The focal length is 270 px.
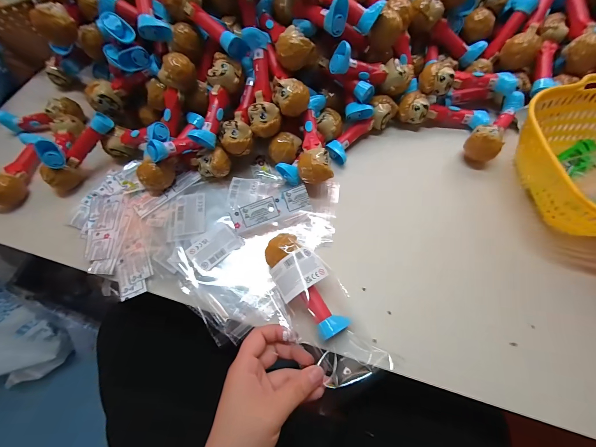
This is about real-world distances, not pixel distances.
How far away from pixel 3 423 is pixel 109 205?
1265mm

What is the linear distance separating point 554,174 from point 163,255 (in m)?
0.46

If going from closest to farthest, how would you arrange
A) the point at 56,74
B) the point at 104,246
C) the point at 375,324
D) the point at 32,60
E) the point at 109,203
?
the point at 375,324 → the point at 104,246 → the point at 109,203 → the point at 56,74 → the point at 32,60

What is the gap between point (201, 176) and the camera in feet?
1.24

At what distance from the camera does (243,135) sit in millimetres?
357

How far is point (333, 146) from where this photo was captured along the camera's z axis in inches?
14.92

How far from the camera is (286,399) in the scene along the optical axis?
23.0 cm

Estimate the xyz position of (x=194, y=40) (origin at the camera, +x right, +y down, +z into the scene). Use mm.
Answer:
(-141, -248, 362)

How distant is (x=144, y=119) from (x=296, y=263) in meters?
0.34

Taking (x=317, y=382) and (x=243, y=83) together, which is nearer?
(x=317, y=382)

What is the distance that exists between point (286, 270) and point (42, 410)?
1.49 meters

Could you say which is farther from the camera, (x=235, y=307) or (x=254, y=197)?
(x=254, y=197)

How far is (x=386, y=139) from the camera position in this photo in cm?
41.4

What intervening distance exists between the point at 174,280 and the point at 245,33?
31.6 centimetres

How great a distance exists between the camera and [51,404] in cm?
110.9

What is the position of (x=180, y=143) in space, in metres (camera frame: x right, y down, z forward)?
(-0.157, -0.107, 0.356)

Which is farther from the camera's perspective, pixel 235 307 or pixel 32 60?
pixel 32 60

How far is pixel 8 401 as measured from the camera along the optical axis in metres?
0.98

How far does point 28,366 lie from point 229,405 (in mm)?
1050

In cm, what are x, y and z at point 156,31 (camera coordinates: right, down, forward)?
(-18.3, -24.7, 34.3)

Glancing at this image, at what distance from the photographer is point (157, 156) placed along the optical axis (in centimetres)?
33.2

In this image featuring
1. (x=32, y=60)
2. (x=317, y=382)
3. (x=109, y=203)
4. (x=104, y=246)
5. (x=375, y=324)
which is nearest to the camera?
(x=317, y=382)

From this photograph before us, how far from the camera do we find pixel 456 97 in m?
0.41
